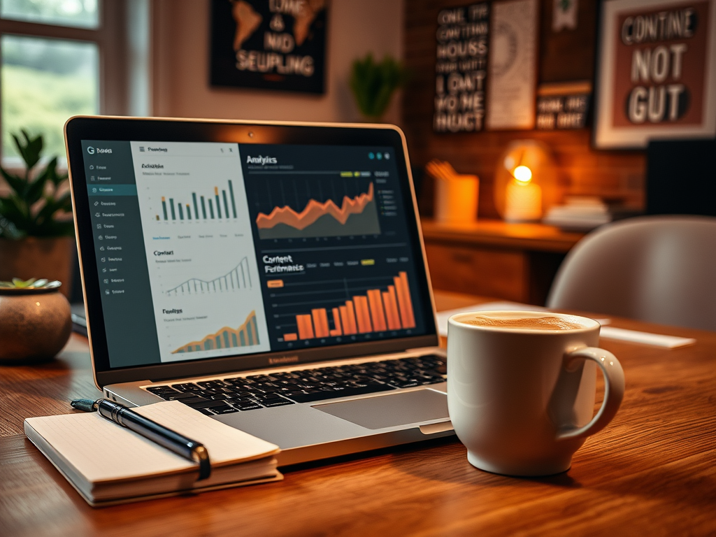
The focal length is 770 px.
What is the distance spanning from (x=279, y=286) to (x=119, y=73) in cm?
274

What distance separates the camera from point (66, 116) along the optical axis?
316 centimetres

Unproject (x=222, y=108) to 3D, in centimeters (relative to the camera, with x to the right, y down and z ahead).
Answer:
(-59, -69, 332)

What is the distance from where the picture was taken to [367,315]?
0.83 metres

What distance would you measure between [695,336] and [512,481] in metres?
0.75

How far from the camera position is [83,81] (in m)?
3.16

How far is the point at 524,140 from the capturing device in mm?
3297

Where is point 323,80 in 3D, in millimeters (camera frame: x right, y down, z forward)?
(-160, -867, 3543)

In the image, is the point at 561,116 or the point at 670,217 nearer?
the point at 670,217

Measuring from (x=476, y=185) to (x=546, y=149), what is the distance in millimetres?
370

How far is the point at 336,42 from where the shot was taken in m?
3.57

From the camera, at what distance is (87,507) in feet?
1.53

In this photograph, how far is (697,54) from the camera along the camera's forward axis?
2648mm

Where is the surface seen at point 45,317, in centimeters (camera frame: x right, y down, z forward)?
(-35, 5, 85)

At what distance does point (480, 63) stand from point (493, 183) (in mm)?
539

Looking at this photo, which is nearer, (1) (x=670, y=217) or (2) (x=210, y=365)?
(2) (x=210, y=365)

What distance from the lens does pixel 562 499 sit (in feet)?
1.64

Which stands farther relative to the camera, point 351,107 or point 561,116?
point 351,107

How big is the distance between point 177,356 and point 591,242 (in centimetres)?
104

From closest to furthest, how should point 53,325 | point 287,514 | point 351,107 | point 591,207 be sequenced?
point 287,514 → point 53,325 → point 591,207 → point 351,107

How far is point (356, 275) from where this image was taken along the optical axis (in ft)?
2.75

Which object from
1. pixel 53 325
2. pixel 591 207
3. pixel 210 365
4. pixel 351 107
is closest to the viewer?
pixel 210 365

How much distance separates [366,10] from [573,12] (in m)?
1.05
